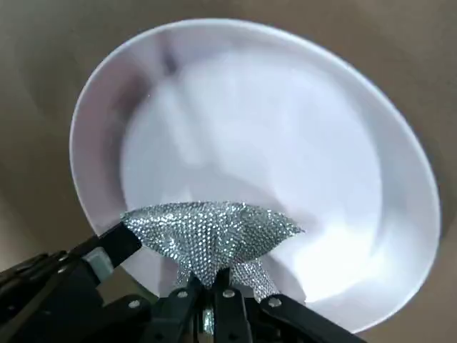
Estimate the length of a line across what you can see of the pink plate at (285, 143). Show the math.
Physical size ≈ 16.4 cm
Edges: (82, 91), (440, 228)
Apparent size = sqrt((440 - 82)^2 + (228 - 91)^2) = 383 px
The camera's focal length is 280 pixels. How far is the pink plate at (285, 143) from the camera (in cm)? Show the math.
Distance from the camera = focal length * physical size / apparent size = 280 * 16.4 / 383 = 12.0 cm
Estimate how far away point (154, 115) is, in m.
0.149
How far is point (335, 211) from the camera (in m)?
0.137
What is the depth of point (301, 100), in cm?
11.8
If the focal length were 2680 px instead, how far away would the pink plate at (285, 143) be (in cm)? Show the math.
Distance from the camera = focal length * physical size / apparent size = 2680 * 16.4 / 383 = 114.8 cm
